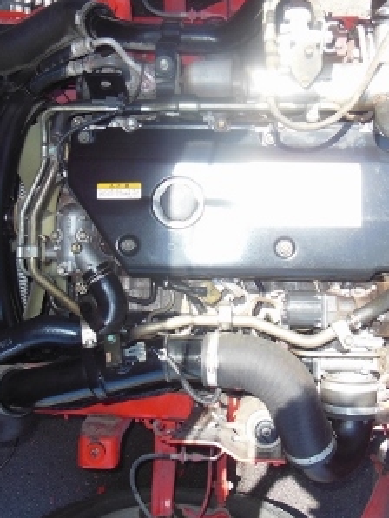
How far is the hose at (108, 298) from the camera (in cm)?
110.0
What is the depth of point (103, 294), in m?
1.06
